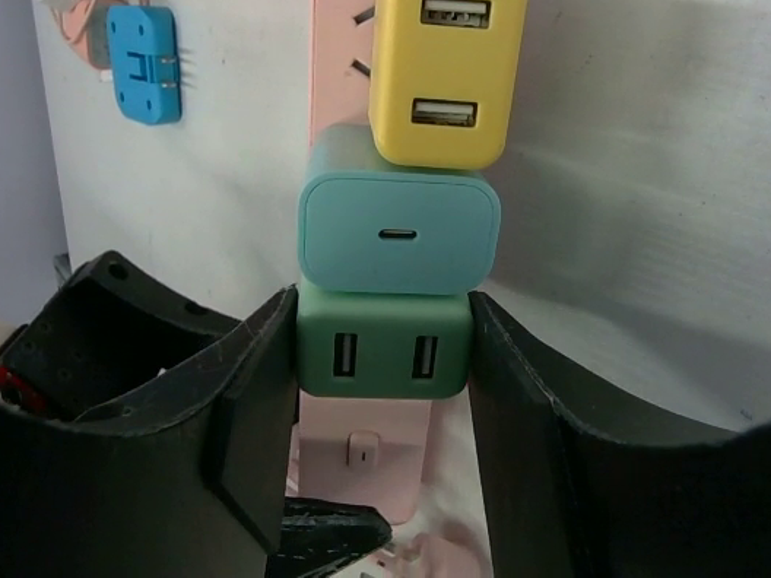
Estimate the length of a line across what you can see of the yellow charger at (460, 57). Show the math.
Physical size: about 2.7 cm
Endpoints: (373, 48), (517, 63)
Size in pixels = sqrt((517 - 373)^2 + (63 - 48)^2) = 145 px
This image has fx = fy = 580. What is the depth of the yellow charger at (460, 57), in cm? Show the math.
Depth = focal length * physical size / size in pixels = 580 * 2.7 / 145 = 10.8 cm
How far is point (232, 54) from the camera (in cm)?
27.0
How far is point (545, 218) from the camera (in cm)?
16.0
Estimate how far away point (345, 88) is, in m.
0.143
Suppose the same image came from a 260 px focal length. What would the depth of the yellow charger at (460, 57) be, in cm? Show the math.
Depth = focal length * physical size / size in pixels = 260 * 2.7 / 145 = 4.8 cm
